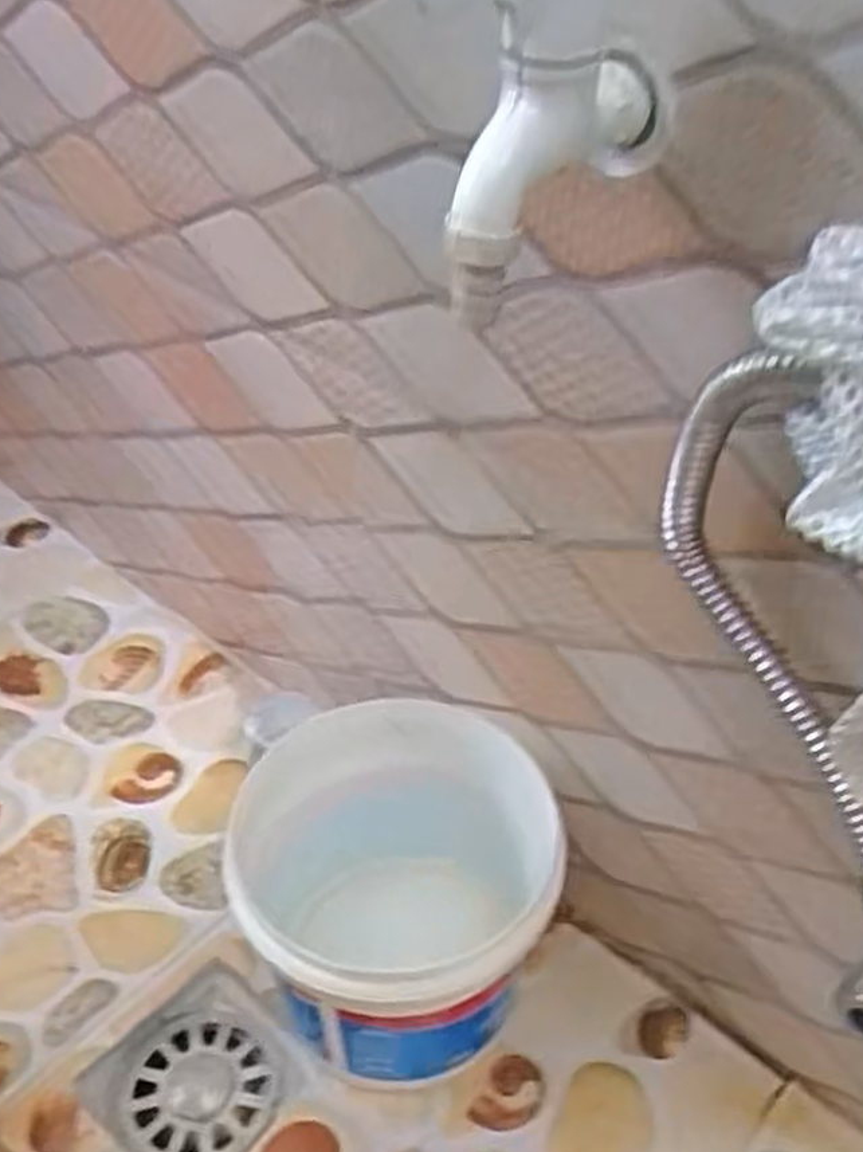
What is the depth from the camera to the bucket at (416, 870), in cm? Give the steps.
Opposite edges: (394, 699), (394, 1088)
Real size across the line of sight ≈ 20.2 cm
Size in the image = 1088 − 699 = 389 px
Focal length ≈ 1080 px
Depth = focal length × real size / size in the image = 1080 × 20.2 / 389 = 56.1 cm
